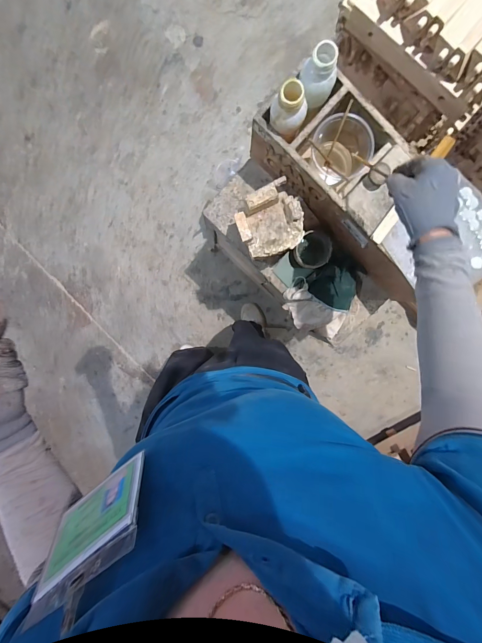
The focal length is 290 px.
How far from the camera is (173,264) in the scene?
1.321m

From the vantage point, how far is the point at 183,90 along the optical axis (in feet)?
4.005

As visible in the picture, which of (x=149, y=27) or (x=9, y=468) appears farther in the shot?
(x=149, y=27)

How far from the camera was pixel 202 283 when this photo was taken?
133.0 cm

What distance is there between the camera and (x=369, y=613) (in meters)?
0.137

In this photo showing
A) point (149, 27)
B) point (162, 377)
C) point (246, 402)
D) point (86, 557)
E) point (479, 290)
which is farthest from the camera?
point (149, 27)

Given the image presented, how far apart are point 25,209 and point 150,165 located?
0.636m

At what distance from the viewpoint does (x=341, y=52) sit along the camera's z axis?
0.605 m

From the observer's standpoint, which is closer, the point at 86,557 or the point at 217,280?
the point at 86,557

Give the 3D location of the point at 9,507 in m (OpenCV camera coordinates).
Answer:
(-0.256, 0.206, 0.312)

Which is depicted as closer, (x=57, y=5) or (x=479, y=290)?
(x=479, y=290)

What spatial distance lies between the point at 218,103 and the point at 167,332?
1016mm

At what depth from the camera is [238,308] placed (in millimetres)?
1351

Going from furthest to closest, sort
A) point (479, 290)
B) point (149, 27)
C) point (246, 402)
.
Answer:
point (149, 27)
point (479, 290)
point (246, 402)

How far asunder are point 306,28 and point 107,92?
87.4 cm

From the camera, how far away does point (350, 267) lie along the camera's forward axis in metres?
0.694

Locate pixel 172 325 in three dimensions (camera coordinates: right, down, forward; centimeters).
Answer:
(-33.0, 2.0, 136.9)

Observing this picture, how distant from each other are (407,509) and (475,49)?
0.641 metres

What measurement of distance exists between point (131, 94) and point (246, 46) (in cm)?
51.5

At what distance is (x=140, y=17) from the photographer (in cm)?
119.1

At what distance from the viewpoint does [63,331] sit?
1.405 meters

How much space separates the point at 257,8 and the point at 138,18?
49.1cm

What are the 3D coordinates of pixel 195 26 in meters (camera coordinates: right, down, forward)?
(-0.188, -1.221, 1.198)
